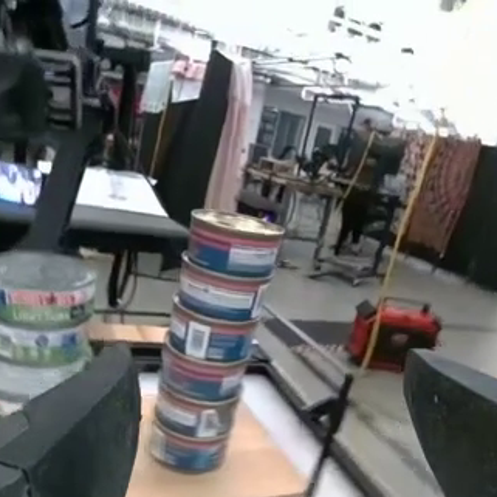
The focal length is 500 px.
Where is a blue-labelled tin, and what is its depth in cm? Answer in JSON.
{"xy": [208, 339], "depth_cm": 45.0}
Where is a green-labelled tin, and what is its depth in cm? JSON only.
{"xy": [44, 347], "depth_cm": 37.8}
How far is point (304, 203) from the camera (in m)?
5.378
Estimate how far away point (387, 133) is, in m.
4.613
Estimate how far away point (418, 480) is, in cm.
206.8
